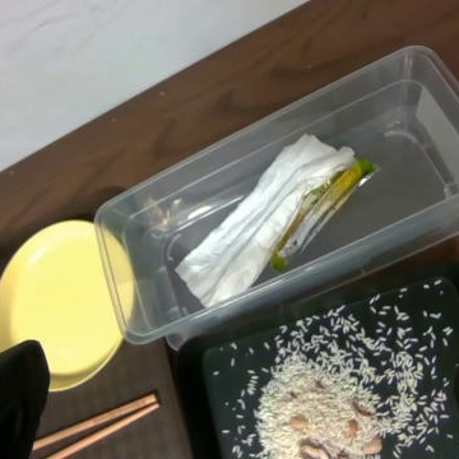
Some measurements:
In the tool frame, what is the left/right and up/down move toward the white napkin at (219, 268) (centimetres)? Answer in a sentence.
The gripper should go 3 cm to the left and 14 cm down.

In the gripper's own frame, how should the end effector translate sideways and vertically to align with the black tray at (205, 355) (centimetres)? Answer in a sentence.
Move the gripper 4 cm to the left and 21 cm down.

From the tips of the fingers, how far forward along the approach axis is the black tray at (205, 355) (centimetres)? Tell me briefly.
25 cm in the pointing direction.

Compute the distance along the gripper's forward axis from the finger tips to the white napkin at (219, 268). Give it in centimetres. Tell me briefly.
Approx. 28 cm.

